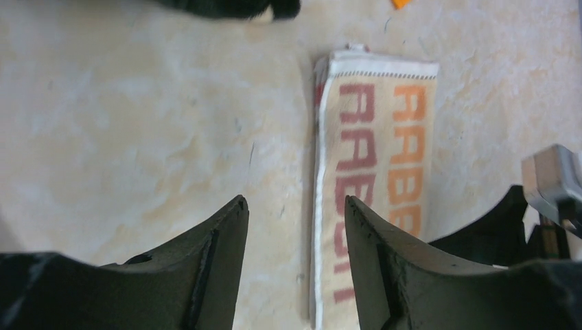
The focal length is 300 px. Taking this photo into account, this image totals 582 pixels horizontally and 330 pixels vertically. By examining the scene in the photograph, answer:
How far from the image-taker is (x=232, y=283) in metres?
0.11

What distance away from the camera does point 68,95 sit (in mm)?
184

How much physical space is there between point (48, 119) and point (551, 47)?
2.023 feet

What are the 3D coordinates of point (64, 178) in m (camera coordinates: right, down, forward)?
(-0.146, 0.008, 0.185)

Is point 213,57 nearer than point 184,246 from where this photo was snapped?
No

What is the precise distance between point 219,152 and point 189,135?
1.00 inches

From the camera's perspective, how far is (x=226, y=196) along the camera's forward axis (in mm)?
232

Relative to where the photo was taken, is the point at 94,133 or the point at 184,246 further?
the point at 94,133

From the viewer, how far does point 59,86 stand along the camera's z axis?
0.18m

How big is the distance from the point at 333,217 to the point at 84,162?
0.19 m

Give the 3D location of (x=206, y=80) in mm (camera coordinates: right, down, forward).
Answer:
(-67, -63, 221)

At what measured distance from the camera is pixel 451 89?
0.34 meters

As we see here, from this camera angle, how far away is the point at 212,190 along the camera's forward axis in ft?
0.74

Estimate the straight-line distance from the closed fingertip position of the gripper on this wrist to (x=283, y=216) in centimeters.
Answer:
10.9

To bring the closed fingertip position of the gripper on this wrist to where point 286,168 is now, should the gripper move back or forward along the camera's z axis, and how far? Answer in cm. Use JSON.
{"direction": "forward", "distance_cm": 10.5}

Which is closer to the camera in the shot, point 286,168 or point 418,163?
point 286,168

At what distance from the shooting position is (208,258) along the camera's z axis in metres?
0.08

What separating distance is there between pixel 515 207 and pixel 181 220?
26.0 centimetres

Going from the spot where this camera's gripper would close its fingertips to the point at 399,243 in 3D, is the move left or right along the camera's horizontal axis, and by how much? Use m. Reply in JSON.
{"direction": "right", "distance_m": 0.031}

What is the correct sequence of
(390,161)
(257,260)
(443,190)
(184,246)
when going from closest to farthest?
(184,246) → (257,260) → (390,161) → (443,190)

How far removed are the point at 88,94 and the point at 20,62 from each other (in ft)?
0.12

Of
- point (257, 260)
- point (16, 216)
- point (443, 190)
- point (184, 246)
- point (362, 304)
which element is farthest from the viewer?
point (443, 190)

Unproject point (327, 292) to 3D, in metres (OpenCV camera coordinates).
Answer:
(0.030, 0.120, 0.278)

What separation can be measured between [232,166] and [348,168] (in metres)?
0.10

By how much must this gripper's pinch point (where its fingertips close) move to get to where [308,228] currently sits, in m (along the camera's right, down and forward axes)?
(0.011, 0.038, 0.117)

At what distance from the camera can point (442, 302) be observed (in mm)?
52

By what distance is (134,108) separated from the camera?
201mm
